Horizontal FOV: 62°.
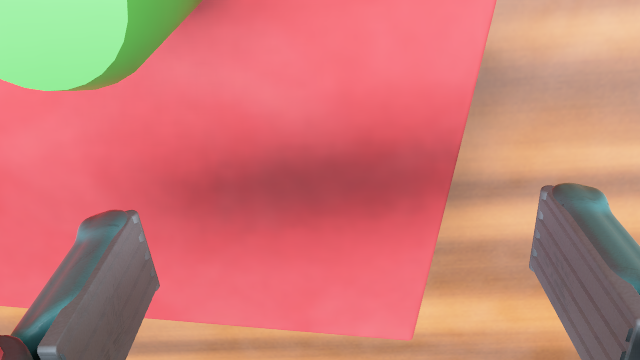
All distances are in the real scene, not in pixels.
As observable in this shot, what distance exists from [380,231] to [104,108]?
95mm

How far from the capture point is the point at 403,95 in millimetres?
155

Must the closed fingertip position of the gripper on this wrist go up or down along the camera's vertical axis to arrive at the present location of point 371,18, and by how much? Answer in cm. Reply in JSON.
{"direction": "up", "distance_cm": 5.7}

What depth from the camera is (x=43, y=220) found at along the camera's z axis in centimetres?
18.2

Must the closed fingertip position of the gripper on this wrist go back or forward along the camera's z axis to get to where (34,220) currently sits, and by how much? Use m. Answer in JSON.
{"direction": "forward", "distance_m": 0.047}

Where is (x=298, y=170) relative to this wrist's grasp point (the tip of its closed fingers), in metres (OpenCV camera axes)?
(-0.011, -0.017, 0.033)

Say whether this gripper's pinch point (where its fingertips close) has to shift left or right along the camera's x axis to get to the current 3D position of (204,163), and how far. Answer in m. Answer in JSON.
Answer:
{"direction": "left", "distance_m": 0.041}

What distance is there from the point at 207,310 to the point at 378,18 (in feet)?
0.40

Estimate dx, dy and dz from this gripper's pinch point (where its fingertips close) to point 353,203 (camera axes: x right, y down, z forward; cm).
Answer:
(0.6, -0.6, 3.9)

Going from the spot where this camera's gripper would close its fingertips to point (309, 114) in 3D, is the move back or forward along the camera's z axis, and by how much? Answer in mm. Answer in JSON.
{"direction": "forward", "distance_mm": 23}

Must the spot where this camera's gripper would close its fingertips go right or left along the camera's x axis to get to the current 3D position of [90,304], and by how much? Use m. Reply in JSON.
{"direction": "left", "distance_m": 0.050}

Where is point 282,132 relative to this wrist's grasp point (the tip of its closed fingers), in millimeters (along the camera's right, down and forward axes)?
(-16, -28, 27)

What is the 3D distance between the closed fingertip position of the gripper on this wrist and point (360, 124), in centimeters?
4.0

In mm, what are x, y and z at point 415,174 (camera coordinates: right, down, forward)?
(30, -2, 168)

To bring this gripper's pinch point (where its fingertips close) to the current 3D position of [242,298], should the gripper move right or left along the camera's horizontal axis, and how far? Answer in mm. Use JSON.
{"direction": "left", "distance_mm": 33}

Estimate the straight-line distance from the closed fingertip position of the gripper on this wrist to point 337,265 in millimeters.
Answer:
55

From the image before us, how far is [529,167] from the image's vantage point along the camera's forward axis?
0.804 feet

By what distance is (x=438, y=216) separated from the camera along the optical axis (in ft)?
0.58

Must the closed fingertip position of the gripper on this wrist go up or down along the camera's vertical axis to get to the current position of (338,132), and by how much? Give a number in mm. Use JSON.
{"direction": "up", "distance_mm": 28}
